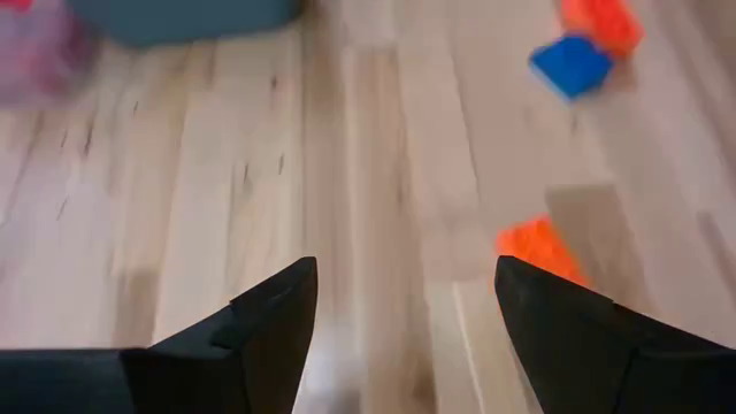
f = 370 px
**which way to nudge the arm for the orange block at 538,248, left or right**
right

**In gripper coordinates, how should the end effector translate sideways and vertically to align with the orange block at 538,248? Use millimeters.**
right by 88 / down by 41

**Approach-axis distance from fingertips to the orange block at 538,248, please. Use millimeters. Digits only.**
103

